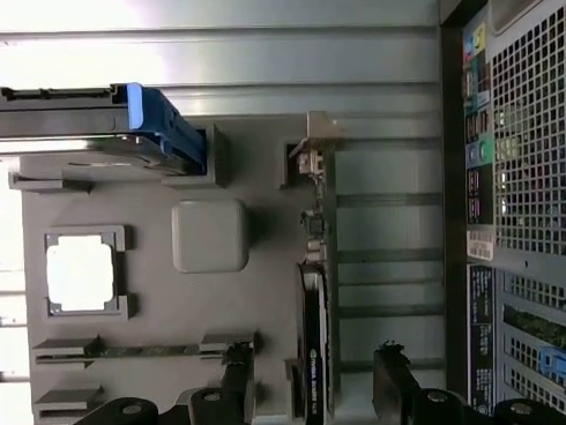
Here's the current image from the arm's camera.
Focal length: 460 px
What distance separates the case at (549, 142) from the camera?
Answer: Depth: 21.1 centimetres.
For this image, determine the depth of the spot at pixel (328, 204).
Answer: Its depth is about 25.4 centimetres.
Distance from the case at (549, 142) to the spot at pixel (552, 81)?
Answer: They're about 2.8 centimetres apart.
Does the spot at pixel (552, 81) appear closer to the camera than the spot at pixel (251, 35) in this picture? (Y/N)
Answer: Y
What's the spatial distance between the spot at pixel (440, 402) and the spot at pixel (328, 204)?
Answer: approx 16.2 centimetres
